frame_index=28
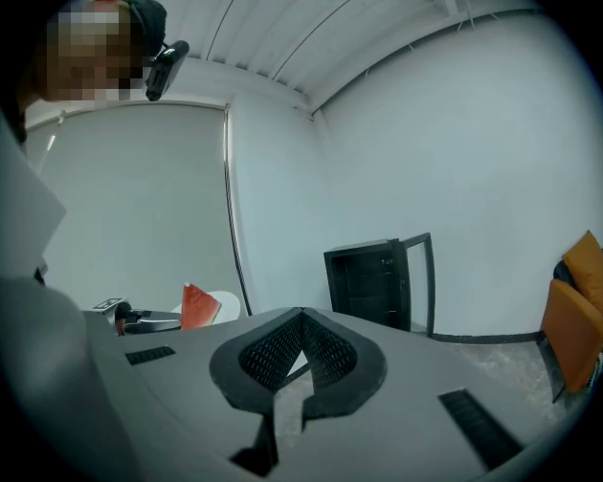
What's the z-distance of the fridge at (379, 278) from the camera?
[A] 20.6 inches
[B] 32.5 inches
B
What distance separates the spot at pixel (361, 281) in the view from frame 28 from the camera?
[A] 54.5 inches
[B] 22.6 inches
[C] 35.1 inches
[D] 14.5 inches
C
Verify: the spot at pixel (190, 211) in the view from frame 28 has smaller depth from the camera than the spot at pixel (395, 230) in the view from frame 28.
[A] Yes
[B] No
A
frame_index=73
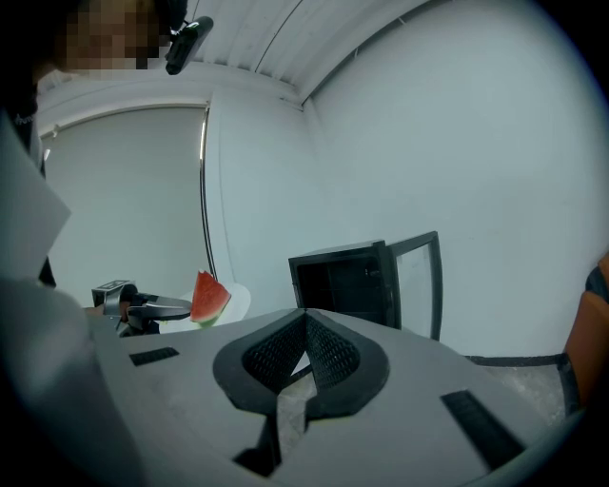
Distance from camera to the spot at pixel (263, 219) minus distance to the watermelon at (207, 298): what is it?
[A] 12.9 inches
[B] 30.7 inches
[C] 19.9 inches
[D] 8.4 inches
B
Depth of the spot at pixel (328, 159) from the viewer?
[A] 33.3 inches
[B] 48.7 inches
B
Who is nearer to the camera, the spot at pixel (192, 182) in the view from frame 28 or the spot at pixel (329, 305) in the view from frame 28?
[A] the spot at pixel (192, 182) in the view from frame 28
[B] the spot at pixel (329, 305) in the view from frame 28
A
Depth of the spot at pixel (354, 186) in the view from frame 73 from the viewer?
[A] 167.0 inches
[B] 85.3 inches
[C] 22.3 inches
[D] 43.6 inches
D
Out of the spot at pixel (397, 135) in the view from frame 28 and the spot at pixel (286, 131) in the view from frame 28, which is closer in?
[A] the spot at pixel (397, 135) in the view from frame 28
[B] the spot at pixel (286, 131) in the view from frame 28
A
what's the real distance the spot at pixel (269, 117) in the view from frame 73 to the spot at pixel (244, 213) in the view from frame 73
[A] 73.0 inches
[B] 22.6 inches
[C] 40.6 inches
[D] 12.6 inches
C
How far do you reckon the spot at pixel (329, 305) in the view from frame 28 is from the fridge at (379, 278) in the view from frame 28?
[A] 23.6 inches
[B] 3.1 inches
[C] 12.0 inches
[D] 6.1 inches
A
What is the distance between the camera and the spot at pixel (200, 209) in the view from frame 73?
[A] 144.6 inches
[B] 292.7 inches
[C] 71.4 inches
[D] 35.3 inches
D
